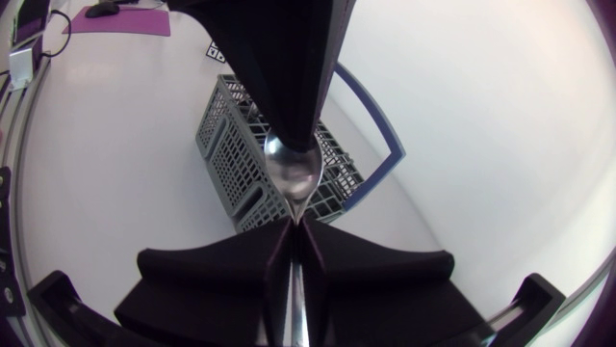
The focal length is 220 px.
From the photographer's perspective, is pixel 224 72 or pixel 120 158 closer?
pixel 120 158

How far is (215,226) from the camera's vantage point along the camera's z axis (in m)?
0.259

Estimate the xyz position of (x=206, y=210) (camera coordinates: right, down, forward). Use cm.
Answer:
(-12.2, 6.3, 26.5)

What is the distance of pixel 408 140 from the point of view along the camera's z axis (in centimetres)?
66.3

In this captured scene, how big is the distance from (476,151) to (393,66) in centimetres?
39.6

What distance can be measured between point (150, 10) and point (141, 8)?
0.120ft

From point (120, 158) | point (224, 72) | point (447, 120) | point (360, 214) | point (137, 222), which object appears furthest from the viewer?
point (447, 120)

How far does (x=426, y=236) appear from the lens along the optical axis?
1.953ft

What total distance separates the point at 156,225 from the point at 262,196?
0.135 m

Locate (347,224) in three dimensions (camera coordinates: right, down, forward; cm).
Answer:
(9.6, 12.1, 41.3)

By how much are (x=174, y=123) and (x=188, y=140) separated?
0.041 metres

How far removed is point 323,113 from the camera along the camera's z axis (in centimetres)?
67.8

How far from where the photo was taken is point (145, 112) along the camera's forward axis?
289 millimetres

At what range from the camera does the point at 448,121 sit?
56.6 centimetres

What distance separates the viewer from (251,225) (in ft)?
0.810

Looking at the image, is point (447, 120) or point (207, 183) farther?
point (447, 120)

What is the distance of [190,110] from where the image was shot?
1.160 ft

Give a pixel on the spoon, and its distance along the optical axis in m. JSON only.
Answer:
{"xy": [292, 173], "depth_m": 0.098}
